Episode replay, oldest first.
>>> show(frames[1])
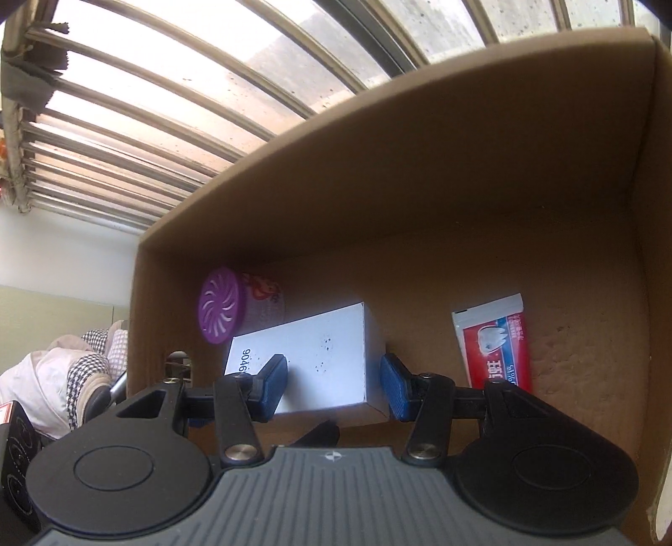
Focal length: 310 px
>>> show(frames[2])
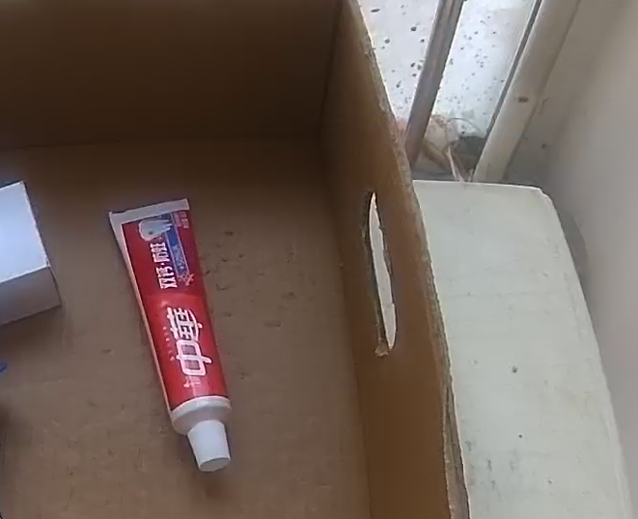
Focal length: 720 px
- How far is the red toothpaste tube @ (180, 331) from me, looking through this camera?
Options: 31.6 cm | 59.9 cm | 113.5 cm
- 31.6 cm
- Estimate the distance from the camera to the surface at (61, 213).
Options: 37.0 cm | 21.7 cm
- 37.0 cm
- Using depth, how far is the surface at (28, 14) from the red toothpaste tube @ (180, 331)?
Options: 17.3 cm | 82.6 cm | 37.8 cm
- 17.3 cm
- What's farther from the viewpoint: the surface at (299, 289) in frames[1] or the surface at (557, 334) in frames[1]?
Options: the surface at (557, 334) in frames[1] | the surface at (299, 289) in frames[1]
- the surface at (299, 289) in frames[1]
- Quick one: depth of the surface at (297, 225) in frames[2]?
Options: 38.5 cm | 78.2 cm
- 38.5 cm
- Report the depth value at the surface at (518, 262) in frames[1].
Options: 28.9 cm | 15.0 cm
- 15.0 cm
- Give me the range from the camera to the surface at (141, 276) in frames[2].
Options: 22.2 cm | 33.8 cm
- 33.8 cm
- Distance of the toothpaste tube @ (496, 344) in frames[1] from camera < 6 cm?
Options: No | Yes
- No
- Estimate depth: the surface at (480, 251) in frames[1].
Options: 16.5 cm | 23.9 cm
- 16.5 cm
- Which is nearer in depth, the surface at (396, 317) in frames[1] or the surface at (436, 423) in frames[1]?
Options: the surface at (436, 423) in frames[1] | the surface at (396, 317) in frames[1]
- the surface at (436, 423) in frames[1]
